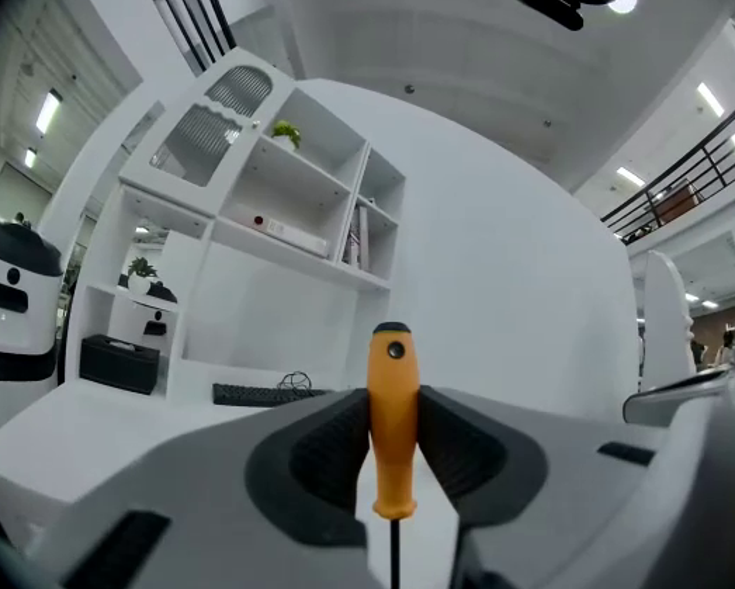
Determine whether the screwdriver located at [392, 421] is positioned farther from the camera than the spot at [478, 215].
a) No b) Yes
a) No
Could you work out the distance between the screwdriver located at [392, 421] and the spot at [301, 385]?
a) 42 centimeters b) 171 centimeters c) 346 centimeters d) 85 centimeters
d) 85 centimeters
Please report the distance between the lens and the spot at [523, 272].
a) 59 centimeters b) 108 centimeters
b) 108 centimeters
